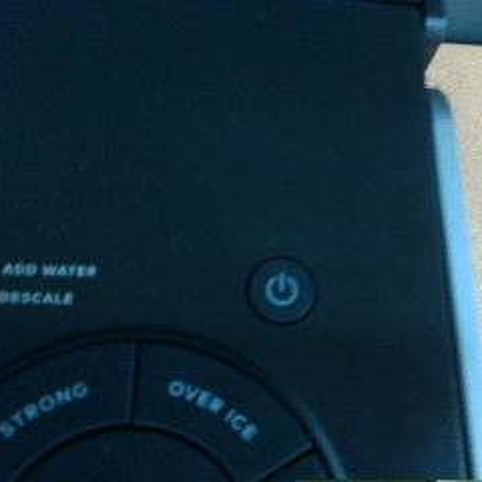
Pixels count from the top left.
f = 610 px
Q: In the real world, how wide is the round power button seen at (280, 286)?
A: 1.1 centimetres
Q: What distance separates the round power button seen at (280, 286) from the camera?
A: 10.7 centimetres
